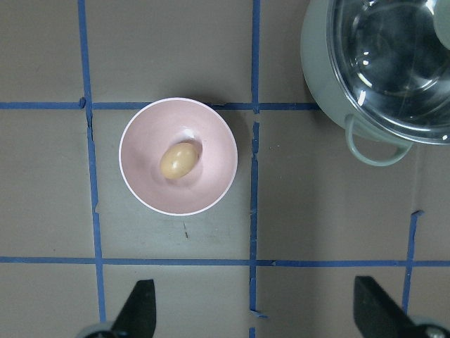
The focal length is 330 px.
Is the gripper to the left of the pink bowl at (167, 122) in the image?
[1] No
[2] Yes
Answer: 1
Is the egg at (180, 158) to the gripper's left or to its right?
[1] right
[2] left
Answer: 2
How much farther forward along the approach axis is the pink bowl at (167, 122) than the fingertips?
[1] 189 cm
[2] 100 cm
[3] 28 cm
[4] 52 cm
Answer: 3
Distance the end effector must still advance to draw level with the egg at (180, 158)?
[1] 27 cm
[2] 15 cm
Answer: 1
